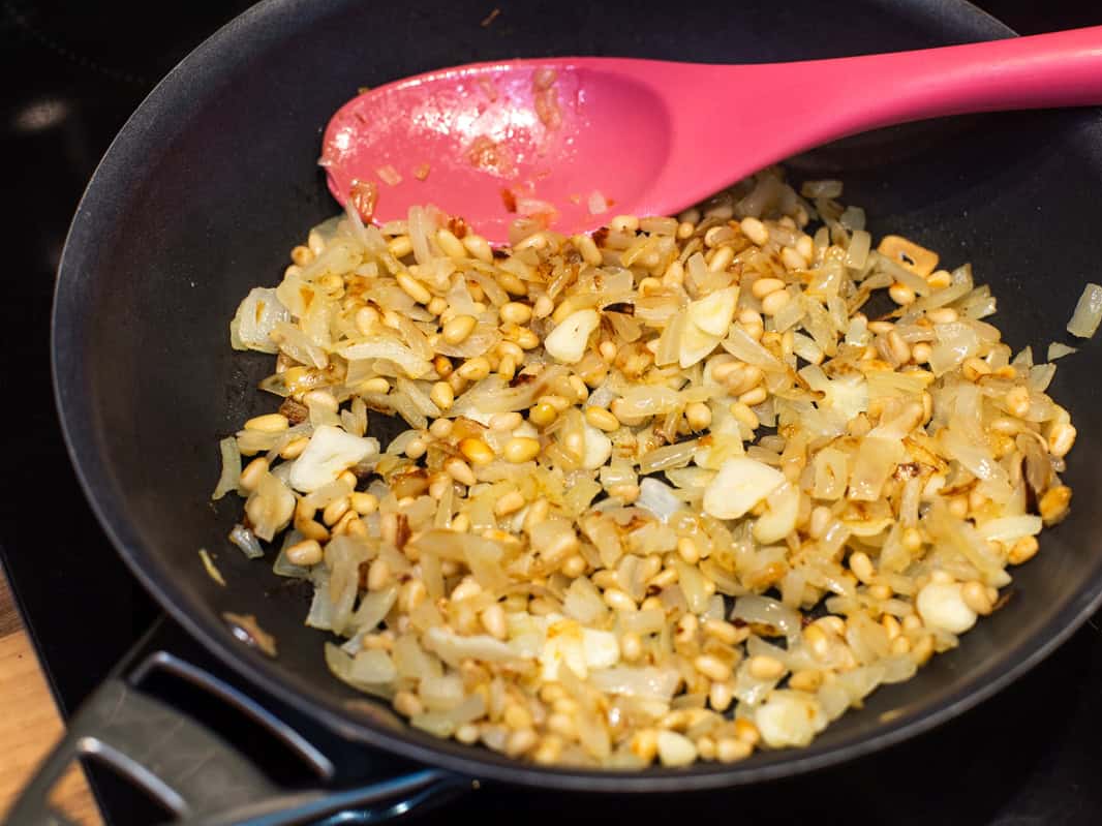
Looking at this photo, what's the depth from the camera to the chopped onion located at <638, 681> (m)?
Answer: 0.352 m.
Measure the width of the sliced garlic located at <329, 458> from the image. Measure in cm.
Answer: 1.3 cm.
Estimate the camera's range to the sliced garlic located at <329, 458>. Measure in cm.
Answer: 38.4 cm.
